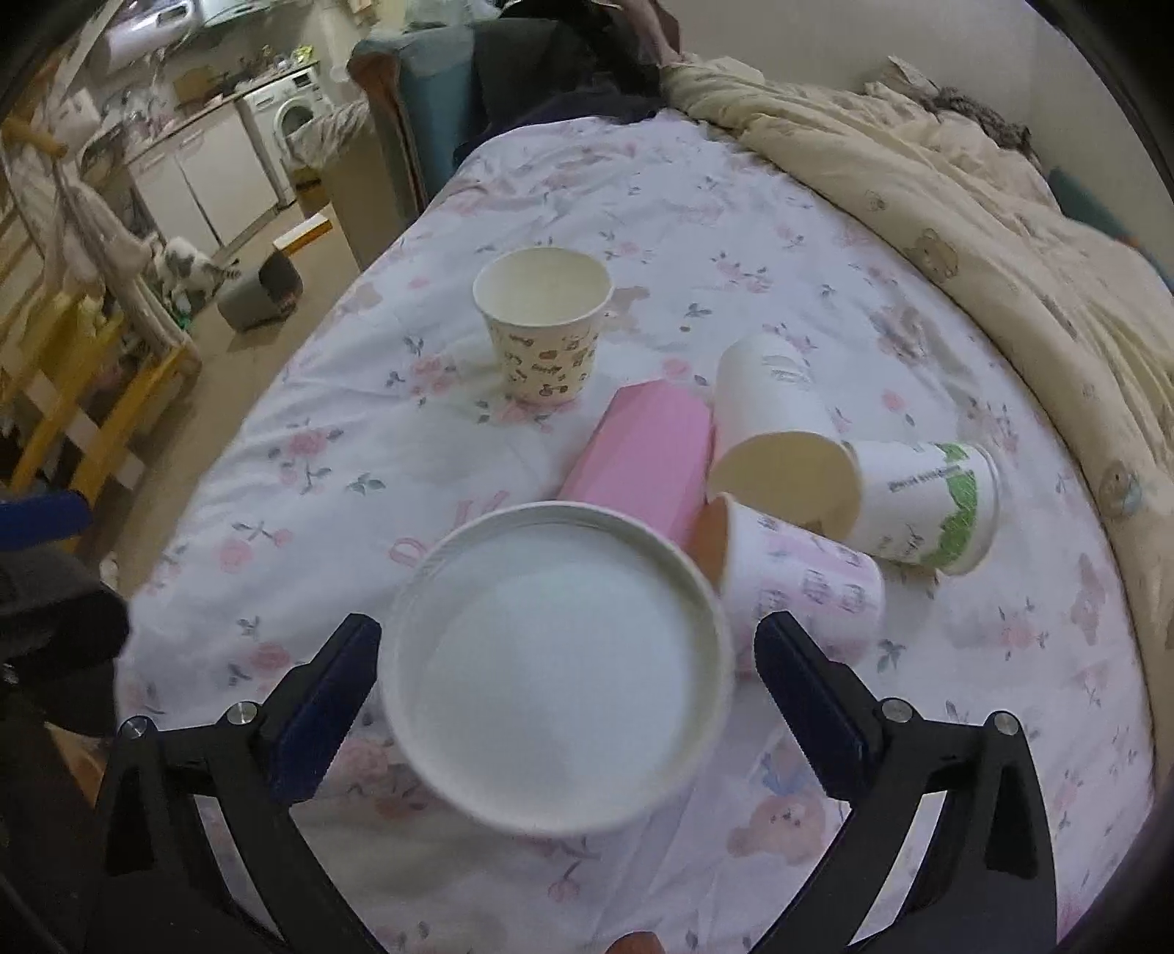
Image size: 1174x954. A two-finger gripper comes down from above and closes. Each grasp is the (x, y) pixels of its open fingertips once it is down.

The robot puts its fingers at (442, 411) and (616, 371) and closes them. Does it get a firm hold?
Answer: No

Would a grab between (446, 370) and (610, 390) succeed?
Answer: No

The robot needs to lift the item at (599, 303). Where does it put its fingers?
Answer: [[464, 335], [626, 320]]

